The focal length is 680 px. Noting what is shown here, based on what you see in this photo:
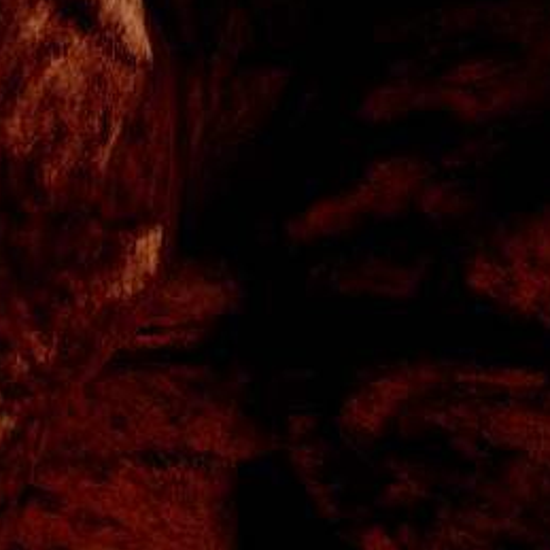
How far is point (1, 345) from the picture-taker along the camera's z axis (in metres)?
4.90

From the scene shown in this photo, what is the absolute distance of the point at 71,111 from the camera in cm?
467

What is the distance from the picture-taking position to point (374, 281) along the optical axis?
31.2 feet

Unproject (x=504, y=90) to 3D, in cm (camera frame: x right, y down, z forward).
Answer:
(264, -220, 797)

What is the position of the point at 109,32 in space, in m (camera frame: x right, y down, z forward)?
(-1.30, -1.88, 4.93)

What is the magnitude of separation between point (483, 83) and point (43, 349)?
579cm

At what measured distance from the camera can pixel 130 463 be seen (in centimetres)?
1190

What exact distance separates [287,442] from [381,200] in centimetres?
490

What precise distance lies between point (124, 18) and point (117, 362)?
756 cm

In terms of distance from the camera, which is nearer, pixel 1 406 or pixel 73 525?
pixel 1 406

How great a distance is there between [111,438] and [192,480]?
5.35 feet

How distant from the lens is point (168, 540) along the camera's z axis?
12.3 metres

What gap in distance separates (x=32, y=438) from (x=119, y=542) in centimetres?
701

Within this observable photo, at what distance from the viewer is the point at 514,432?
741cm

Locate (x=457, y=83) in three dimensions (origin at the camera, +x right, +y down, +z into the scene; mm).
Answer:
(2167, -2339, 8152)

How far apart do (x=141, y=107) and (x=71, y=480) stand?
7.98 m

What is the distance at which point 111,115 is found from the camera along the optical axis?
5107 millimetres

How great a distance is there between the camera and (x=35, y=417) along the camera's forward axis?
547cm

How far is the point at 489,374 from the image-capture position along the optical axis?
757cm
